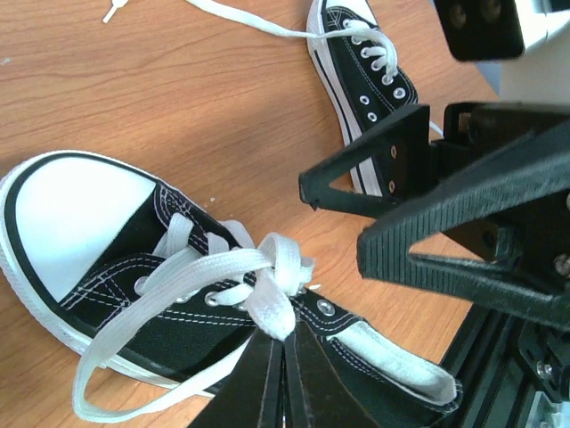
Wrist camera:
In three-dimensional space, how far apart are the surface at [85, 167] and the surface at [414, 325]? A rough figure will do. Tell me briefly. The surface at [85, 167] and the surface at [414, 325] are 10 inches apart.
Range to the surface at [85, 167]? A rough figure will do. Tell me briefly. In this image, the depth of the surface at [85, 167] is roughly 6 inches.
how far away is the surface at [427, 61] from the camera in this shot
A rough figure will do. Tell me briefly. The surface at [427, 61] has a depth from the camera of 18 inches.
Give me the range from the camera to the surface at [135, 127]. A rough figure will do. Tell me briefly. Along the camera's viewing axis, the surface at [135, 127] is 9 inches out.
